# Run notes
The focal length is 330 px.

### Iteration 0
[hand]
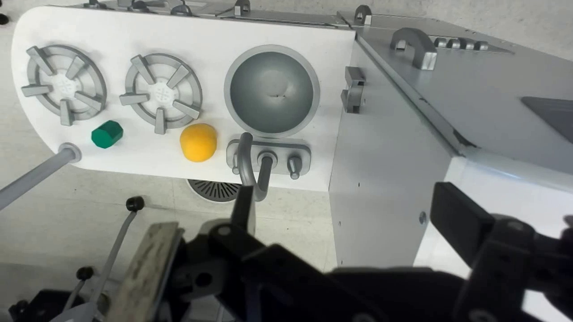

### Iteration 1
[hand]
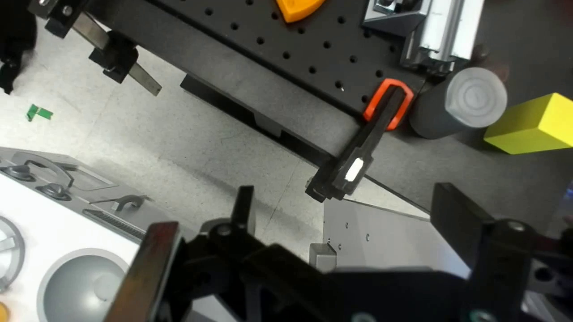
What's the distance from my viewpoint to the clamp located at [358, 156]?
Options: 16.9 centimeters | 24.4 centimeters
24.4 centimeters
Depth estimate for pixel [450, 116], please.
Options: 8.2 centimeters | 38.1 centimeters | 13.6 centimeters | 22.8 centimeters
22.8 centimeters
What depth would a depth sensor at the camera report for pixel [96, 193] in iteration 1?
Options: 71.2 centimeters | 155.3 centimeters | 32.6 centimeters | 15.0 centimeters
71.2 centimeters
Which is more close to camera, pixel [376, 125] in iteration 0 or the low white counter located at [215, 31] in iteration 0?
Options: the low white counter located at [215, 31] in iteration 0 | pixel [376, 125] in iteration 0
pixel [376, 125] in iteration 0
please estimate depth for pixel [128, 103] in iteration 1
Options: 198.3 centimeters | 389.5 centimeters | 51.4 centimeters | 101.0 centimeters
101.0 centimeters
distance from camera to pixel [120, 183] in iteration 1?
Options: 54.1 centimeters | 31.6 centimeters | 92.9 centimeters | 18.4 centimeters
92.9 centimeters
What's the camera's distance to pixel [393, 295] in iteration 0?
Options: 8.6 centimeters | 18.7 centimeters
8.6 centimeters
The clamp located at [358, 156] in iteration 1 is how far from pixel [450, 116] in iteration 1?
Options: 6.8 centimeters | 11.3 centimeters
6.8 centimeters
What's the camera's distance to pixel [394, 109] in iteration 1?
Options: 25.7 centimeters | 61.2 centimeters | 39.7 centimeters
25.7 centimeters
